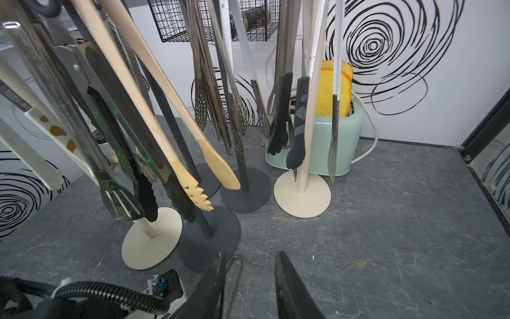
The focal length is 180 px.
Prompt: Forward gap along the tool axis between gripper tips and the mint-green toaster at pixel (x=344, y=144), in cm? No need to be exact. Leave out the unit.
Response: 31

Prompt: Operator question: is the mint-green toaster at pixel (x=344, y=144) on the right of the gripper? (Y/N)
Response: Y.

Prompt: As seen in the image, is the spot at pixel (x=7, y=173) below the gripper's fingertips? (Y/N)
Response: N.

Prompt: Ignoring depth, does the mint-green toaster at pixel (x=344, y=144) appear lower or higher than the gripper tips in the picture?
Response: Higher.

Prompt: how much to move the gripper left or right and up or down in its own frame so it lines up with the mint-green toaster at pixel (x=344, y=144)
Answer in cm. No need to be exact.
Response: 21 to the right and 6 down

